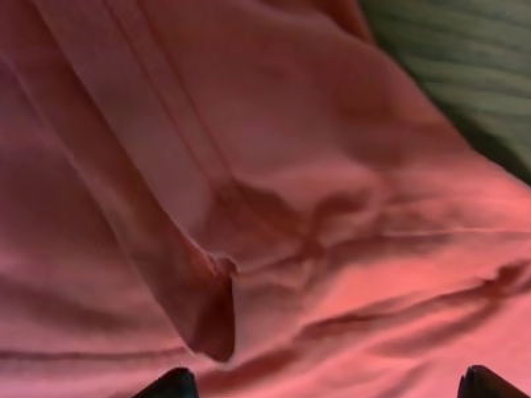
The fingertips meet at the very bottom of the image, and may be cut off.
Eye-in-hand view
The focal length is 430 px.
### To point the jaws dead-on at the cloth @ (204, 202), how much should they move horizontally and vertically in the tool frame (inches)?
1.2 inches left and 1.3 inches up

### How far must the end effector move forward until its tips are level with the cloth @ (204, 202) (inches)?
1.2 inches

